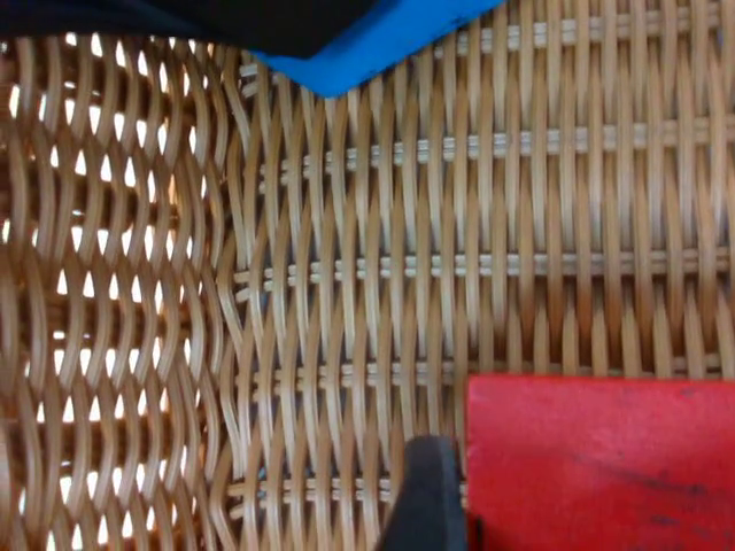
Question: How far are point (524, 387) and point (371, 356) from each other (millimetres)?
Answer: Close to 65 millimetres.

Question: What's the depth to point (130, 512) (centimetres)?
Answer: The depth is 13.9 centimetres.

